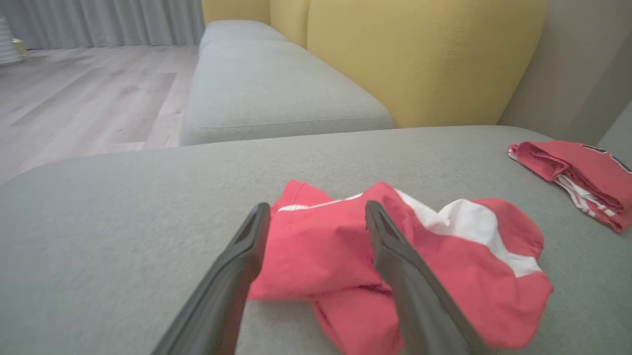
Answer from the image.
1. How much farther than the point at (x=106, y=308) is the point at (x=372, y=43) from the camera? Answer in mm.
624 mm.
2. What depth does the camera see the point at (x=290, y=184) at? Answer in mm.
274 mm.
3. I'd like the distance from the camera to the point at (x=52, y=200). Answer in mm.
269 mm.
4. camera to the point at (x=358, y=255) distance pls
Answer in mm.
157 mm.
